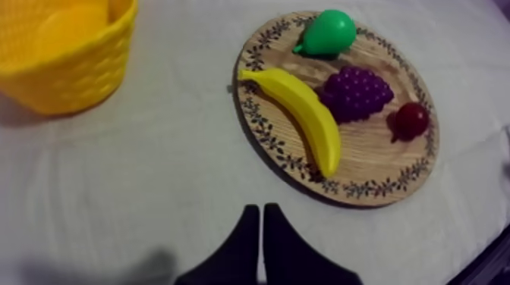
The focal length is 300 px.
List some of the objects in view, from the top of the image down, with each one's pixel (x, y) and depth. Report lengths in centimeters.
- green toy pear: [333, 32], 37.5 cm
- yellow plastic basket: [77, 78], 25.2 cm
- purple toy grapes: [354, 93], 34.1 cm
- red toy cherry: [412, 120], 36.0 cm
- yellow toy banana: [319, 126], 32.7 cm
- round wooden plate: [373, 171], 35.3 cm

